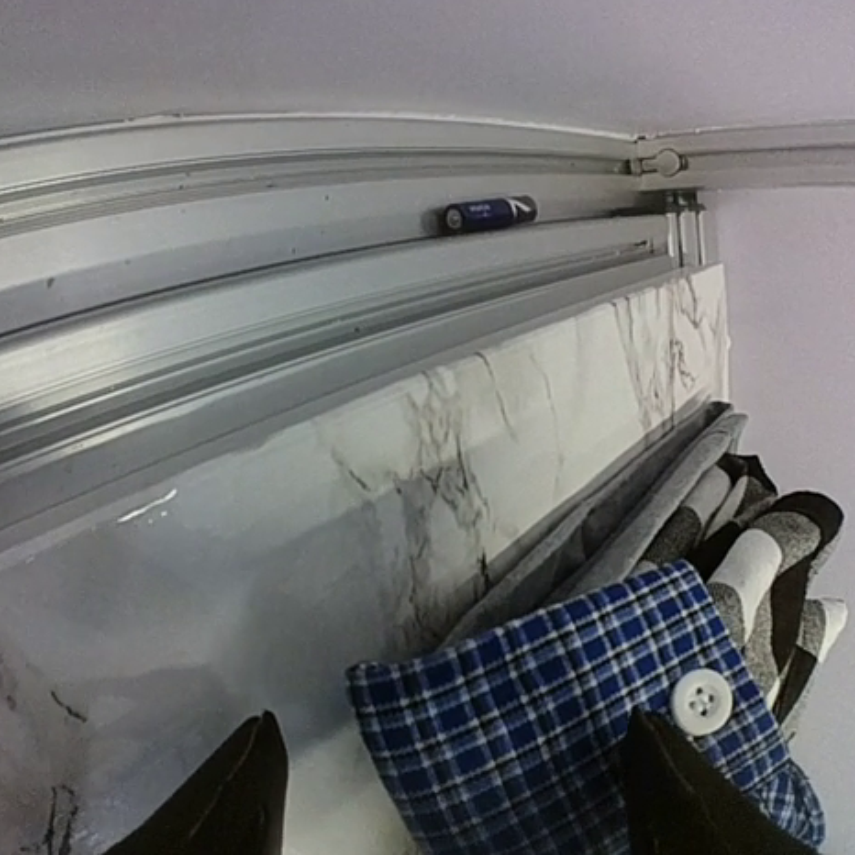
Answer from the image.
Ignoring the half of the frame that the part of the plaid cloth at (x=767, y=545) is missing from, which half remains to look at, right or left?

right

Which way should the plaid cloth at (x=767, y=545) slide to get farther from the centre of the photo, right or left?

right

